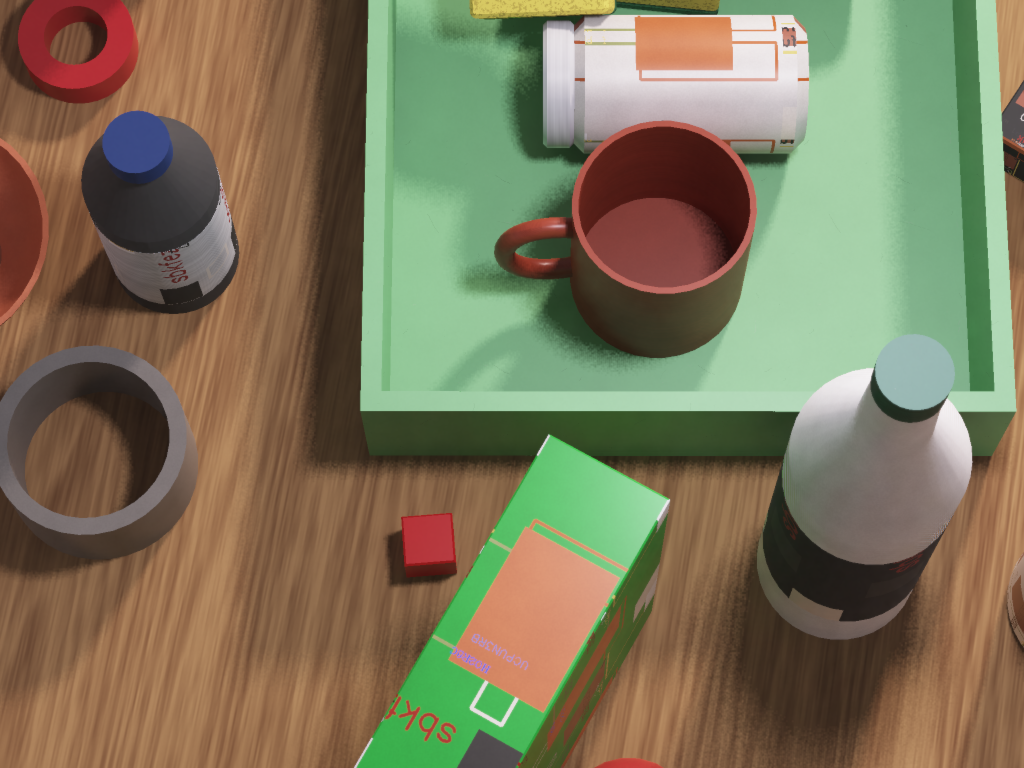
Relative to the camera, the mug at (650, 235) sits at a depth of one hundred forty-one centimetres.
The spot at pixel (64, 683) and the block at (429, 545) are eighteen centimetres apart.
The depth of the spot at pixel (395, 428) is one hundred thirty-four centimetres.
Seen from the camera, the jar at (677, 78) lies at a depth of one hundred thirty-seven centimetres.
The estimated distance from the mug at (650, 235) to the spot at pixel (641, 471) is twelve centimetres.
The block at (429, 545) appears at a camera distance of one hundred thirty-five centimetres.
